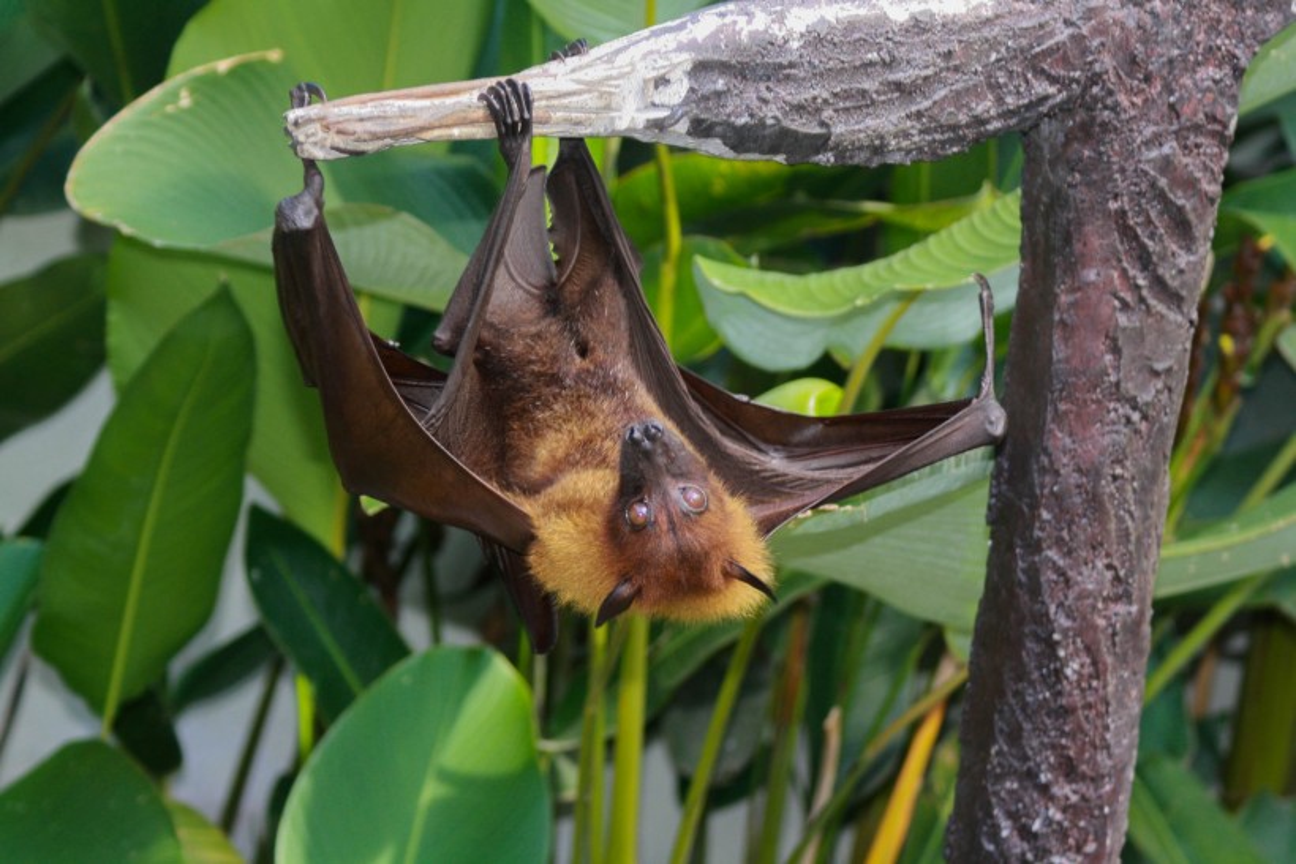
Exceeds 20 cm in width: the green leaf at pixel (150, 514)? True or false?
False
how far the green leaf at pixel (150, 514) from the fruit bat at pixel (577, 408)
29.7 cm
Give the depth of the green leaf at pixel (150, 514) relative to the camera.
117.8 cm
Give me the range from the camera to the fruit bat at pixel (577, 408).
102.0 cm
